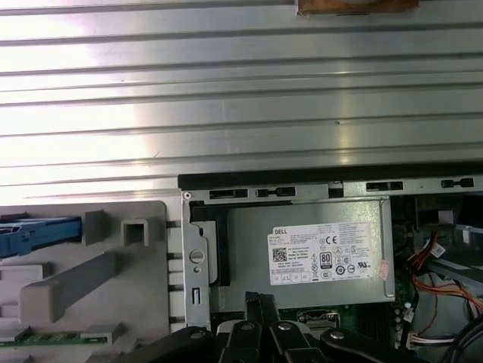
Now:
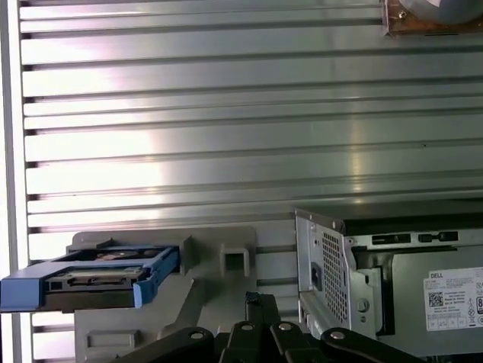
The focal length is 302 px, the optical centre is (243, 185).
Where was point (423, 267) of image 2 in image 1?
[266, 223]
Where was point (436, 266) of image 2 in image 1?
[280, 222]
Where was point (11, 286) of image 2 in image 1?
out of view
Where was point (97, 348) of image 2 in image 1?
[8, 317]
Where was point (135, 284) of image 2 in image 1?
out of view
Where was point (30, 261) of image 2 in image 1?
out of view
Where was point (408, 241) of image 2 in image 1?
[245, 196]
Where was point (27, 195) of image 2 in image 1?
out of view
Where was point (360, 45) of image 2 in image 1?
[274, 24]
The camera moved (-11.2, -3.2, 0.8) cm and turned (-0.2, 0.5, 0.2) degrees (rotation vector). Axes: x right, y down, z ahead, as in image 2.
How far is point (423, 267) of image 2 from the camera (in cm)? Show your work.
In image 1: (266, 223)
Lens distortion: small
Without the rotation = (266, 223) rotated by (0.2, -0.5, -0.2) degrees = (263, 222)
Parallax in x = 263 - 423 = -160 px
Pixels from centre = 263 - 243 = 20 px
Depth = (focal length × move right - pixels from centre × move ahead) / parallax = (302 × (-11.2) - 20 × 0.8) / (-160) = (-3382.4 - 16) / (-160) = -3398.4 / (-160) = 21.2 cm
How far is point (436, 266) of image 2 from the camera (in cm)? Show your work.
In image 1: (280, 222)
Lens distortion: small
Without the rotation = (280, 222) rotated by (0.2, -0.5, -0.2) degrees = (277, 221)
Parallax in x = 277 - 436 = -159 px
Pixels from centre = 277 - 243 = 34 px
Depth = (focal length × move right - pixels from centre × move ahead) / parallax = (302 × (-11.2) - 34 × 0.8) / (-159) = (-3382.4 - 27.2) / (-159) = -3409.6 / (-159) = 21.4 cm
